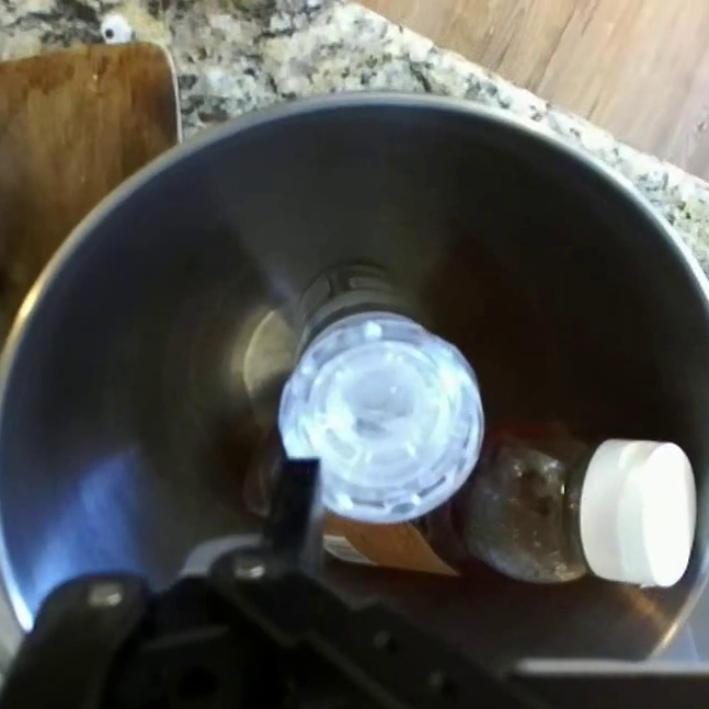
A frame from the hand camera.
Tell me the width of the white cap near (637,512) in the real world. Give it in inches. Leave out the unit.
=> 1.3
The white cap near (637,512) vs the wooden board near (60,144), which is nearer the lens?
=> white cap
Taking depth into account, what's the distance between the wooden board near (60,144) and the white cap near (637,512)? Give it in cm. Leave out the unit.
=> 22.2
